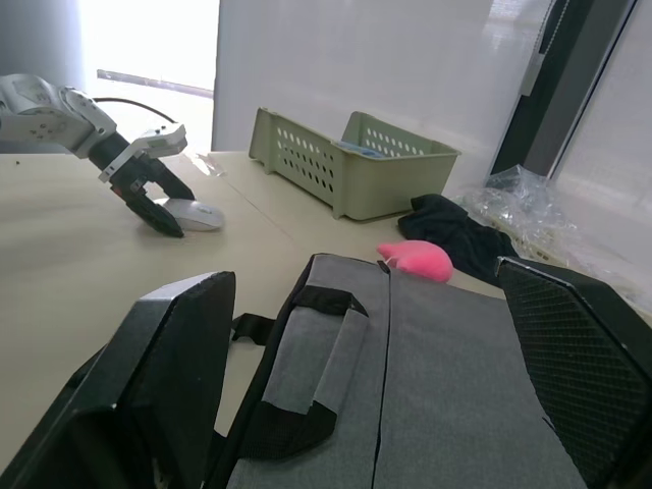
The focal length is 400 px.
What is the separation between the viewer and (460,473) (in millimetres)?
240

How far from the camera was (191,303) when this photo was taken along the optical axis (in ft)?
0.236

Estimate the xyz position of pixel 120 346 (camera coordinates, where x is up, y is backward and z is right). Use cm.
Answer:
(-1.7, -6.1, -3.2)

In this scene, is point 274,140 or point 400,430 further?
point 274,140

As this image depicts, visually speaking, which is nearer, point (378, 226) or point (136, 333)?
point (136, 333)

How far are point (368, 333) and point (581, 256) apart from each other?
0.475m

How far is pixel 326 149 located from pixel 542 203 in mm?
381

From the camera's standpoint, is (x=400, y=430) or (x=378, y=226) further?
(x=378, y=226)

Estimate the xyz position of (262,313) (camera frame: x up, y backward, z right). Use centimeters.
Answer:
(-7.9, -41.8, -6.9)

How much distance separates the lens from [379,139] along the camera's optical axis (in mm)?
913

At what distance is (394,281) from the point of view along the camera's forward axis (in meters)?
0.428

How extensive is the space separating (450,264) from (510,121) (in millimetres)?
510

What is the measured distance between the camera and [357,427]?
0.250m

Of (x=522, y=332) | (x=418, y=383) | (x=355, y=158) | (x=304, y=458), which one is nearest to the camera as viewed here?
(x=522, y=332)

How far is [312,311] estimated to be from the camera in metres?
0.346

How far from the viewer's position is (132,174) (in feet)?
1.522

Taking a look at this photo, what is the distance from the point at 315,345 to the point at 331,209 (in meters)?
0.396

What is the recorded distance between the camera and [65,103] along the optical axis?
42.5 cm

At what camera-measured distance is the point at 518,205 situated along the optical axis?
0.700 metres

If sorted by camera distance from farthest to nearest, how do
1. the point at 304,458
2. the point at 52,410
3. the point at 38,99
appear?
the point at 38,99, the point at 304,458, the point at 52,410

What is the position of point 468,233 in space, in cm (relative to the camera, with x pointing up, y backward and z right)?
(0.6, -62.4, 21.7)

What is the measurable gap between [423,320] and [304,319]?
0.112 meters

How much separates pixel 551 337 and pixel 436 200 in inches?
23.87
